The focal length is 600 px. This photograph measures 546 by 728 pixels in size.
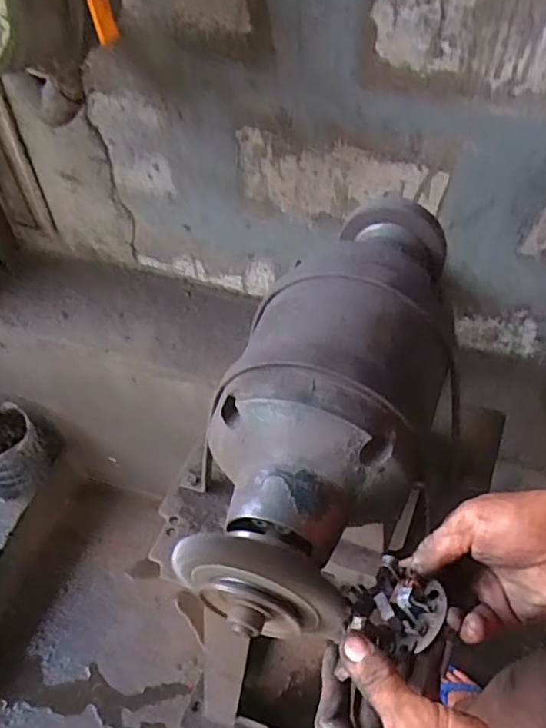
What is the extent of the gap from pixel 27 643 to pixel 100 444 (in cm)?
47.5

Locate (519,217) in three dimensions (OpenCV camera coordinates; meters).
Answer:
(0.345, -0.194, 0.883)

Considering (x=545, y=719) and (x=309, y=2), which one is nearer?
(x=545, y=719)

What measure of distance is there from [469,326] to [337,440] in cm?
72.6

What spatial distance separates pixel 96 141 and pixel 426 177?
513 mm

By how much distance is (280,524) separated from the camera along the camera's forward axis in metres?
0.38

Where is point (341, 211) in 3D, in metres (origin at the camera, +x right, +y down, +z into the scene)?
(0.104, -0.220, 0.967)

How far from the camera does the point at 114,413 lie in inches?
49.41

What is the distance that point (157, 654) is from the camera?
1232mm

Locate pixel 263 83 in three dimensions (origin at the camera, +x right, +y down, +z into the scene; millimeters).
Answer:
(-11, -356, 873)

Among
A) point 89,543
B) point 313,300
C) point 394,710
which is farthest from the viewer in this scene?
point 89,543

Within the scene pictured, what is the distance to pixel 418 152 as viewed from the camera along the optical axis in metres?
0.86

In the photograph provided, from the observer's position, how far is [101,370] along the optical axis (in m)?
1.14

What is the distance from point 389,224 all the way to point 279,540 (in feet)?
1.08

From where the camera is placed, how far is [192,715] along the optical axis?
3.713 feet

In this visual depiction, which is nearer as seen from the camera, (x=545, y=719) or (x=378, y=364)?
(x=378, y=364)

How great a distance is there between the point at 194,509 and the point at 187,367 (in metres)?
0.50

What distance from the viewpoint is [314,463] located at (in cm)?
39.4

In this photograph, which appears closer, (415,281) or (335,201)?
(415,281)

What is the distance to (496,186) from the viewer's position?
2.841ft

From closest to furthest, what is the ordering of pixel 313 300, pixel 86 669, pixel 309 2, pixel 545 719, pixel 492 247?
pixel 313 300 < pixel 545 719 < pixel 309 2 < pixel 492 247 < pixel 86 669

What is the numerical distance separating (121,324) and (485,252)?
637 mm

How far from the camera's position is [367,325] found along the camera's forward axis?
1.418 ft
